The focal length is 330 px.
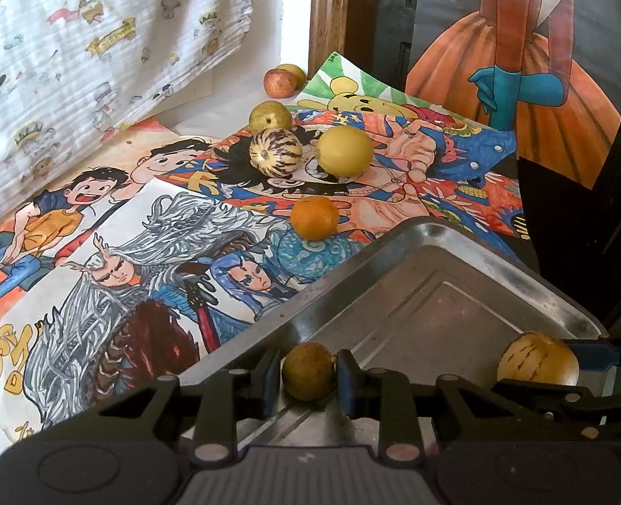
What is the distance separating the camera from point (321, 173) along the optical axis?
34.2 cm

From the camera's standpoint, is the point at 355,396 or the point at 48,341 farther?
the point at 48,341

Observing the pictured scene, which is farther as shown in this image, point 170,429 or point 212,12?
point 212,12

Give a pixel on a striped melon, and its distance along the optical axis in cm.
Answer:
[276, 146], 29.8 cm

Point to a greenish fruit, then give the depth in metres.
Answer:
(270, 117), 0.361 metres

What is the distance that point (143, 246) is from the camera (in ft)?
0.767

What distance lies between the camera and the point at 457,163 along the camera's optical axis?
0.364 meters

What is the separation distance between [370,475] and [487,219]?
30.4cm

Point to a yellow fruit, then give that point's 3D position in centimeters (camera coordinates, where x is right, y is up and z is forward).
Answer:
(344, 150), at (3.3, 9.9, 30.6)

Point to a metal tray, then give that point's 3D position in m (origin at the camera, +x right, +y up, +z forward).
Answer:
(432, 277), at (0.088, -0.017, 0.224)

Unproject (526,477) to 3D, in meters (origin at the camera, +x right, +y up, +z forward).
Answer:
(0.041, -0.041, 0.040)

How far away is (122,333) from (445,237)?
24.3 centimetres

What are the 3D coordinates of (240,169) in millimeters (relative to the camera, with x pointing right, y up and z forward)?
(-74, 90, 338)

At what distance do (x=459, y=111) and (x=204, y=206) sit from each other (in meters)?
0.745

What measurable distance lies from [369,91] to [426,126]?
24.7 centimetres

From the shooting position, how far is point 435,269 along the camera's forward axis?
0.229 meters

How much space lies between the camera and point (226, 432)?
0.215 feet

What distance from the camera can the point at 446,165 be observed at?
1.195 feet

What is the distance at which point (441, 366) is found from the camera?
170mm

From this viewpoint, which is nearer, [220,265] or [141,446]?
[141,446]

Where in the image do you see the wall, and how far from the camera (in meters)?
(257, 46), 0.551 meters

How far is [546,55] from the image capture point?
1.729ft

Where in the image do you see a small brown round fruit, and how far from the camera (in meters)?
(307, 380), 0.137 meters
